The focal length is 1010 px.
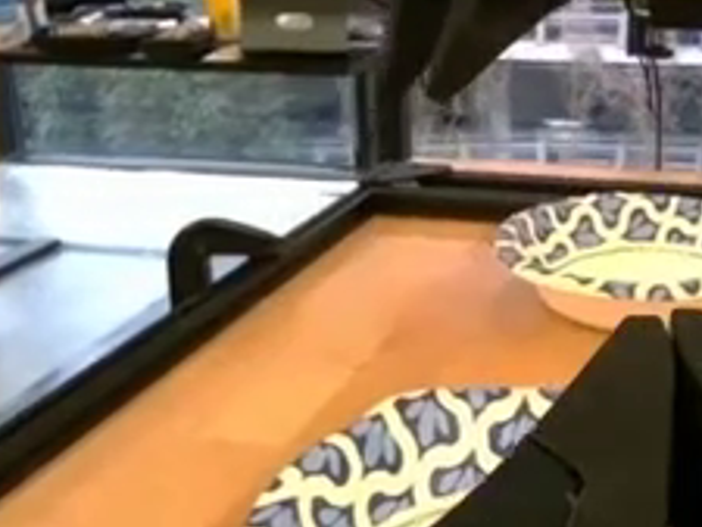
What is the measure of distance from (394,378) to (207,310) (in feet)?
0.44

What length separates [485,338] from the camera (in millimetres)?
592

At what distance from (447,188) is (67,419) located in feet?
1.35

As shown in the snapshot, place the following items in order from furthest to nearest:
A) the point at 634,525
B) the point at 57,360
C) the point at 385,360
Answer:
the point at 57,360 → the point at 385,360 → the point at 634,525

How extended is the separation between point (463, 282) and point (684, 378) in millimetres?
599

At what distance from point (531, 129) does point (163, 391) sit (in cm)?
278.1

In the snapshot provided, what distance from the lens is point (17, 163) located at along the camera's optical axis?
152.52 inches

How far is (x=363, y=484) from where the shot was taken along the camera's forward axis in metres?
0.41

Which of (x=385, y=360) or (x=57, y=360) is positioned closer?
(x=385, y=360)

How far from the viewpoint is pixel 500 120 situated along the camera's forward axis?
3.23 m

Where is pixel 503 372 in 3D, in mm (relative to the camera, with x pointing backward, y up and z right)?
(-551, -59, 84)

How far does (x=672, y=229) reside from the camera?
680mm

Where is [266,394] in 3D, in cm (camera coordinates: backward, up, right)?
(-55.2, -6.7, -4.0)

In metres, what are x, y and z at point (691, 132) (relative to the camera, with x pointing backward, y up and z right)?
(-3.039, 0.410, 1.069)

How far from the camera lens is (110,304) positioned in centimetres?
304.1

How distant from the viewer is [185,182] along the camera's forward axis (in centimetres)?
369.4

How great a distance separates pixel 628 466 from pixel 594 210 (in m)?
0.66

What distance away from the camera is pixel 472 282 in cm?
68.0

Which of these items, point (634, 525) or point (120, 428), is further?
point (120, 428)

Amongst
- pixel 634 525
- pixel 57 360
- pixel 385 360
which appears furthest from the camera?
pixel 57 360

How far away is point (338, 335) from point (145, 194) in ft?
10.37

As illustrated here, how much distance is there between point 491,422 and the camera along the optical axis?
42.8 cm
